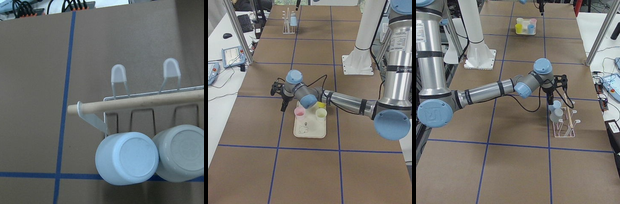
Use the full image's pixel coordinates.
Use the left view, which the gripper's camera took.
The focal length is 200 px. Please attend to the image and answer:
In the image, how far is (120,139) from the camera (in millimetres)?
228

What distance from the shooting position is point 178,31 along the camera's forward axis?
1.395ft

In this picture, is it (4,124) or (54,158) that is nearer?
(54,158)

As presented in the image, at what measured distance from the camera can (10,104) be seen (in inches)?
18.56

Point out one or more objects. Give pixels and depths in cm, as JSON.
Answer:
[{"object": "wooden peg", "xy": [159, 102], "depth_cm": 21.5}, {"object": "grey cup", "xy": [185, 153], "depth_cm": 20.9}, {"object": "light blue cup", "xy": [126, 158], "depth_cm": 22.1}]

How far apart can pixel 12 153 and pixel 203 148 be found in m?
0.38

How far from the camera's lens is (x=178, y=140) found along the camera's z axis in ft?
0.70

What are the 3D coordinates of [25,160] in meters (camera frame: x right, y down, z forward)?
(-0.160, 0.123, 0.422)

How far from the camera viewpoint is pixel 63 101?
442 millimetres

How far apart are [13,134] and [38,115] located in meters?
0.07

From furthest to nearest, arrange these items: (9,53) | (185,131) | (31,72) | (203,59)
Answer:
(9,53) > (31,72) > (203,59) > (185,131)

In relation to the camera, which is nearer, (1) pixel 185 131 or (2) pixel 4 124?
(1) pixel 185 131

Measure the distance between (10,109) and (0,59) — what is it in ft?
0.47

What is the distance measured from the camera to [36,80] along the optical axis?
0.47 meters

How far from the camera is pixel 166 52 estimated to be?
1.371 feet

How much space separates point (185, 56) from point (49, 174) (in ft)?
1.22

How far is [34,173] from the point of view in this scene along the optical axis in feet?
1.34

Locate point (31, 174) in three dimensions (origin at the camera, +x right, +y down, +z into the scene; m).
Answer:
(-0.144, 0.148, 0.409)
